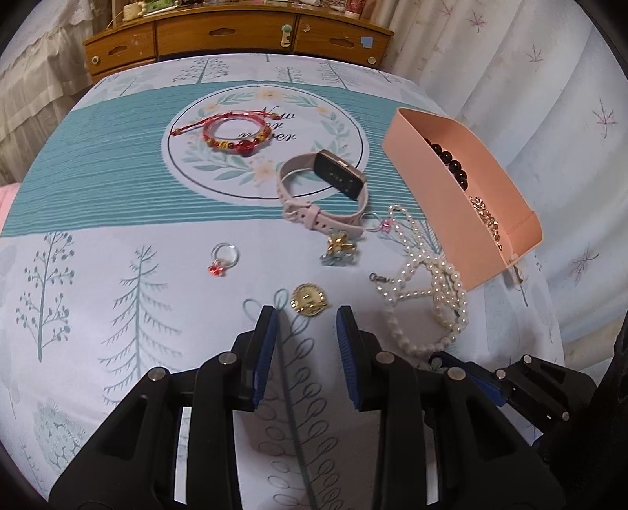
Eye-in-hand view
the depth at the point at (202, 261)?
14 cm
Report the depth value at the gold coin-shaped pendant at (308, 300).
14 cm
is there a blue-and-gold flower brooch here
yes
